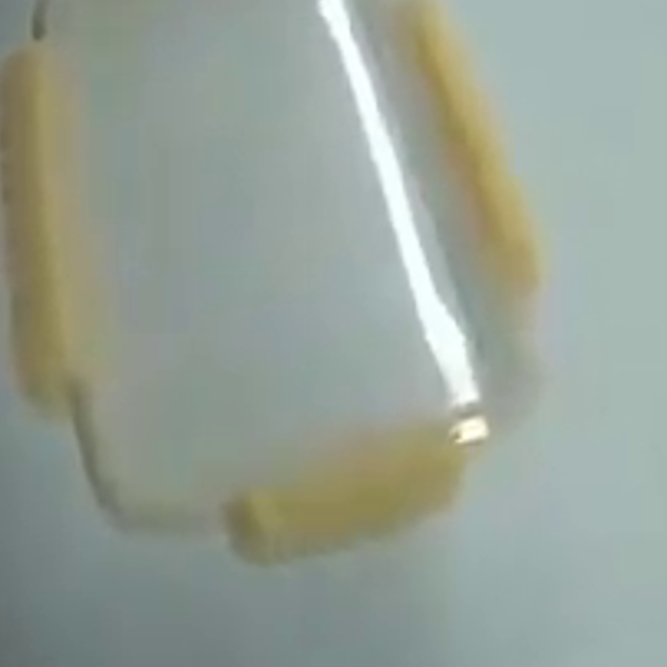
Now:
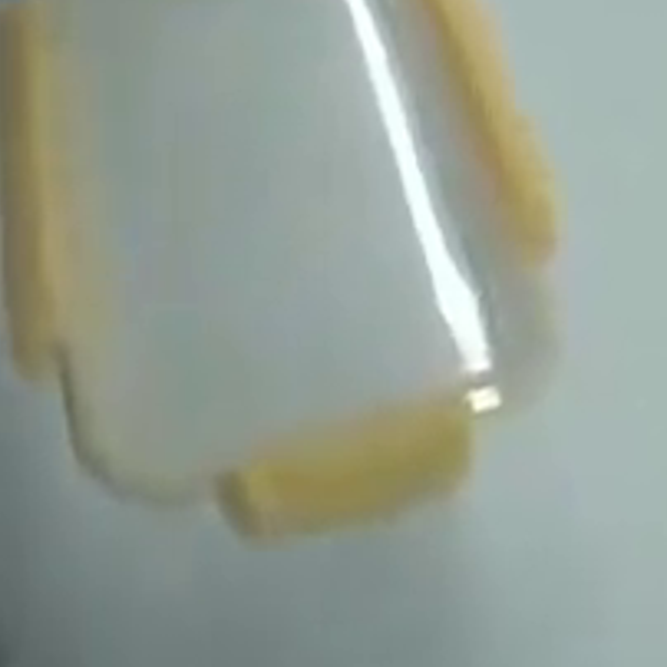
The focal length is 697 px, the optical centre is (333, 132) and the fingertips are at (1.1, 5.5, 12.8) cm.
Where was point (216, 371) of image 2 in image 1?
[216, 402]
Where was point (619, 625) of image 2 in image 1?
[603, 639]
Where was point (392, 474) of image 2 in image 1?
[382, 500]
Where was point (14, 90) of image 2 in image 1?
[19, 132]
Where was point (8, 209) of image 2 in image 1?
[15, 248]
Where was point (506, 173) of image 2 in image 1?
[492, 216]
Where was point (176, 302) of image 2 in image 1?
[178, 337]
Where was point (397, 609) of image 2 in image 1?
[389, 627]
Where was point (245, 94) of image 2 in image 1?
[242, 138]
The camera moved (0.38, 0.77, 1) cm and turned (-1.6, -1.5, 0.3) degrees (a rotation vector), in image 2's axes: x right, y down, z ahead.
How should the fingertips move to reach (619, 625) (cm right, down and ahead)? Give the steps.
In image 1: (603, 639)
Lens distortion: too large to triangulate
Depth ≈ 15.7 cm
Right of the camera ≈ 8.6 cm
Down from the camera ≈ 14.8 cm
Offset = (right, down, depth) − fingertips = (8.6, 14.8, 15.7) − (1.1, 5.5, 12.8) = (7.5, 9.3, 2.9) cm
Between the fingers? no
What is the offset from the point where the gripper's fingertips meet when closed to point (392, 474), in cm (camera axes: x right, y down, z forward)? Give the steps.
In image 1: (382, 500)
Lens distortion: too large to triangulate
Depth ≈ 17.5 cm
Right of the camera ≈ 1.6 cm
Down from the camera ≈ 9.4 cm
Offset = (right, down, depth) − fingertips = (1.6, 9.4, 17.5) − (1.1, 5.5, 12.8) = (0.5, 3.9, 4.7) cm
Between the fingers? no
